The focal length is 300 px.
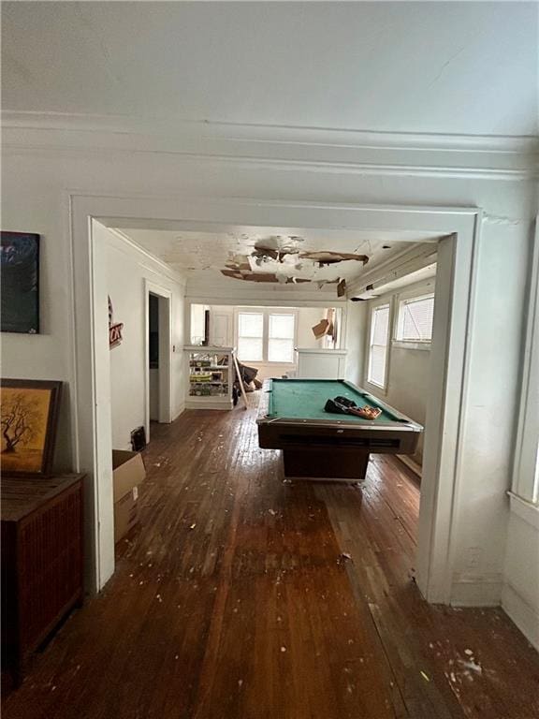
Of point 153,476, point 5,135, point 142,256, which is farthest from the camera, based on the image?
point 142,256

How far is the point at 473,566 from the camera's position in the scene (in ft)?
5.39

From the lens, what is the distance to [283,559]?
1928 mm

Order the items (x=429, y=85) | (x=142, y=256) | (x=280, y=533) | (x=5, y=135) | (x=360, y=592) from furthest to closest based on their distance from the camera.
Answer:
(x=142, y=256)
(x=280, y=533)
(x=360, y=592)
(x=5, y=135)
(x=429, y=85)

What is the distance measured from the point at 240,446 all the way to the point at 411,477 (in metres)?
2.03

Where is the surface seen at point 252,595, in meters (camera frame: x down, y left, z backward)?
(1.30, 0.10, -1.64)

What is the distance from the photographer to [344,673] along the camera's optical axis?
128 cm

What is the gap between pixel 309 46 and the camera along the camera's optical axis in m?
1.03

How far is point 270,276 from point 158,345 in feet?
7.10

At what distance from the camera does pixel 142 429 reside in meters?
3.76

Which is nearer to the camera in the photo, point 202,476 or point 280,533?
point 280,533

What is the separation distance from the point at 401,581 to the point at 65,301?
2.45 meters

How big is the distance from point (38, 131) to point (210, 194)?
0.85m

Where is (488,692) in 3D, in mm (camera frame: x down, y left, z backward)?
(1381, -907, -1236)

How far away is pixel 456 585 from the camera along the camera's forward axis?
5.40ft

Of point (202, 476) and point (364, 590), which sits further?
point (202, 476)

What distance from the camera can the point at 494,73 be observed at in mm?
1115

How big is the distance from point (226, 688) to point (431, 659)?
921mm

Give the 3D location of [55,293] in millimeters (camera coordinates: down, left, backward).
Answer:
(-333, 1079, -1502)

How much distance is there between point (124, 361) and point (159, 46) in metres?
2.80

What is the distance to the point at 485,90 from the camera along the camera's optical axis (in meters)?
1.19

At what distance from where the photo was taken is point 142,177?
150 cm

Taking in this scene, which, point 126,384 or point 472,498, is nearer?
point 472,498
